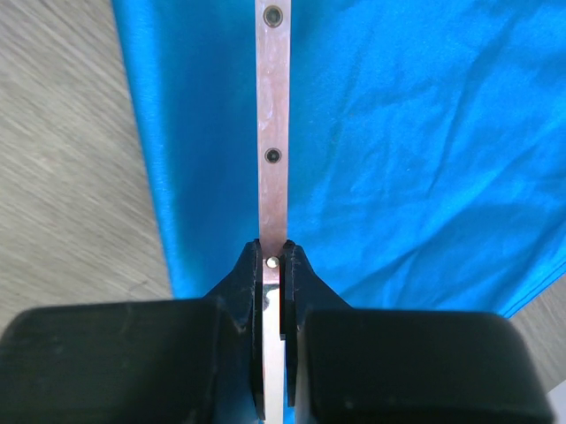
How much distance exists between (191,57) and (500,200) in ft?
0.632

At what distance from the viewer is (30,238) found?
0.143 m

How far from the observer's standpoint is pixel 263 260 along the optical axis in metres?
0.139

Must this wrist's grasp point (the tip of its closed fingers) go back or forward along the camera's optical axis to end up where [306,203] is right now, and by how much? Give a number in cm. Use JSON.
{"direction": "forward", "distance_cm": 2.2}

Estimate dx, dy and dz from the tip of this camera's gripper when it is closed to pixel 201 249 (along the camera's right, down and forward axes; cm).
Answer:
(-3.6, 0.0, 1.4)

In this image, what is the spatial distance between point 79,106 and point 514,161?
0.728ft

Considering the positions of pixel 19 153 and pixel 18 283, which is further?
pixel 18 283

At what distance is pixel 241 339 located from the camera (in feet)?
0.225

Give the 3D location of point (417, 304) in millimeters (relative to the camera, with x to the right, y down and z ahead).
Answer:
(90, 63, 233)

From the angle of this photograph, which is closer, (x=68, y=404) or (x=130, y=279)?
(x=68, y=404)

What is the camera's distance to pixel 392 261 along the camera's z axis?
0.680 feet

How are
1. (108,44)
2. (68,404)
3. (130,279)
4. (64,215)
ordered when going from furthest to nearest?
(130,279)
(64,215)
(108,44)
(68,404)

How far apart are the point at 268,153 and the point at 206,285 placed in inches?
3.21

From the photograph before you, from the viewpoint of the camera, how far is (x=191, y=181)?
147mm

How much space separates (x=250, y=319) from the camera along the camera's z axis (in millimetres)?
82

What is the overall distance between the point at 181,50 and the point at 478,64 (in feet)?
0.449

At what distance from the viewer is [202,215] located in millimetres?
156

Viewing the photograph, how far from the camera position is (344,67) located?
0.147 metres

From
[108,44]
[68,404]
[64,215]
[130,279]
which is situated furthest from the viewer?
[130,279]

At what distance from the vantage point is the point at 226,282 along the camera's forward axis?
3.86 inches

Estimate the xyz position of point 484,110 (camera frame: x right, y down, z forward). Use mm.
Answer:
(103, -52, 177)

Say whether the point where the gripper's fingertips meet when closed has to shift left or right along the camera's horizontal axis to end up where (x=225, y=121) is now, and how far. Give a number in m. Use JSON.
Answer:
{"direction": "left", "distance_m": 0.021}

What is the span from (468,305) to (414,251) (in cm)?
8.1

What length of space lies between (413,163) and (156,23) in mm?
133

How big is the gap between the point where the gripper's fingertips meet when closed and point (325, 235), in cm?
4.3

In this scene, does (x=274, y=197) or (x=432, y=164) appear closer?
(x=274, y=197)

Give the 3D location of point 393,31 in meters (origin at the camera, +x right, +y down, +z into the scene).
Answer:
(0.046, -0.077, 0.146)
